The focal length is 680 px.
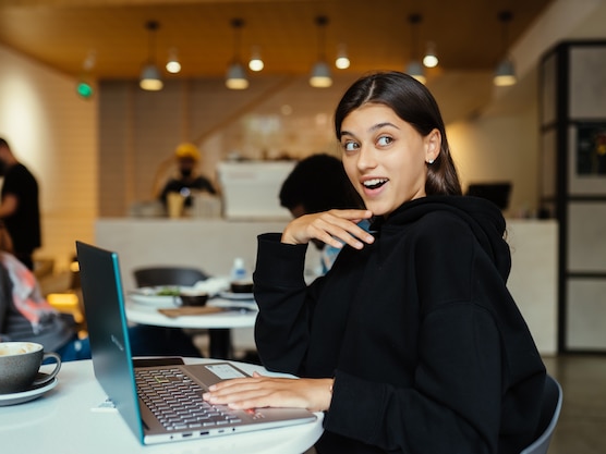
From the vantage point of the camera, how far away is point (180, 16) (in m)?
6.19

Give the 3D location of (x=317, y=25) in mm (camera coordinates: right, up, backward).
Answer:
(140, 1926, -6486)

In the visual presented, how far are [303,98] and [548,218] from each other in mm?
4868

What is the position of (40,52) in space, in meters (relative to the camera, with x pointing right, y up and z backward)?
(-3.00, 2.00, -7.74)

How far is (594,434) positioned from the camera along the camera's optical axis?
3365 mm

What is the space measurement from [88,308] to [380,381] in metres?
0.51

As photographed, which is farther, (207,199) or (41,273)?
(41,273)

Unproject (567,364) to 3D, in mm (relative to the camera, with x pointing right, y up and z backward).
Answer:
(1956, -1016, -5039)

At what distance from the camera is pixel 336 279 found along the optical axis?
137 centimetres

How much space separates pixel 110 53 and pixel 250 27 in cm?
220

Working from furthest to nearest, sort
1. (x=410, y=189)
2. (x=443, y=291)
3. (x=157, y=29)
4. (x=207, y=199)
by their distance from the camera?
1. (x=157, y=29)
2. (x=207, y=199)
3. (x=410, y=189)
4. (x=443, y=291)

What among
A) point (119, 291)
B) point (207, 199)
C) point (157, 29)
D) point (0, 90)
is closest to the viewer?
point (119, 291)

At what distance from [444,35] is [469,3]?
40.3 inches

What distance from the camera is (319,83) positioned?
654 cm

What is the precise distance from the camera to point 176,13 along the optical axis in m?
6.07

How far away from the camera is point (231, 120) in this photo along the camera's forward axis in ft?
32.6

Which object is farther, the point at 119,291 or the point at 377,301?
the point at 377,301

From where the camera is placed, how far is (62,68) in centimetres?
855

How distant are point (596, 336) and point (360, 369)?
16.2ft

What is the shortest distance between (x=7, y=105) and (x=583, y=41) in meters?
7.12

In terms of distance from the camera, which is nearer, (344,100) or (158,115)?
(344,100)

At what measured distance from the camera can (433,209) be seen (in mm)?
1159

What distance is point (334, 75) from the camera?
9543 millimetres
